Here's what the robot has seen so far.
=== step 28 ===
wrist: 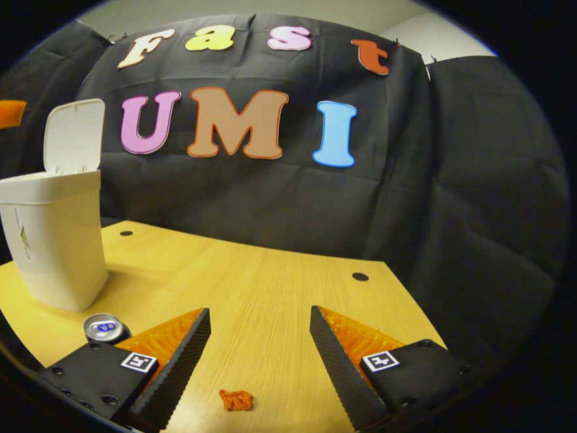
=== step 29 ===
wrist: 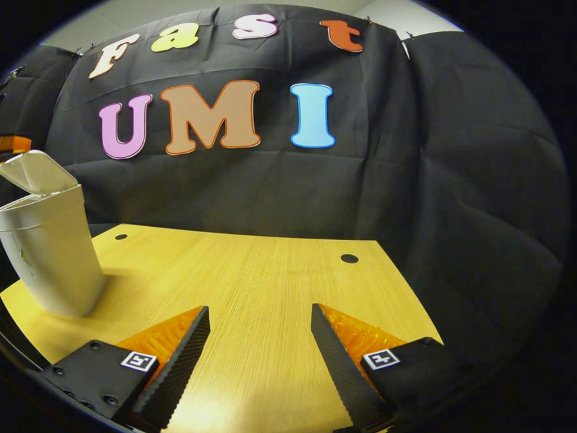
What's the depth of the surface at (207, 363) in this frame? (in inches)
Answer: 9.2
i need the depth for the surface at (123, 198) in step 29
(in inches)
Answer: 28.5
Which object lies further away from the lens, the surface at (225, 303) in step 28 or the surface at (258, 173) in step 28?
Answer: surface at (258, 173) in step 28
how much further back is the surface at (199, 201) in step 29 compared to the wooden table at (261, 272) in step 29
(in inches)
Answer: 9.9
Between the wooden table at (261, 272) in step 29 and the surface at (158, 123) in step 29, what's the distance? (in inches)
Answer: 29.1
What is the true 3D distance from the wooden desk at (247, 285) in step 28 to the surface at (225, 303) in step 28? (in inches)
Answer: 3.7
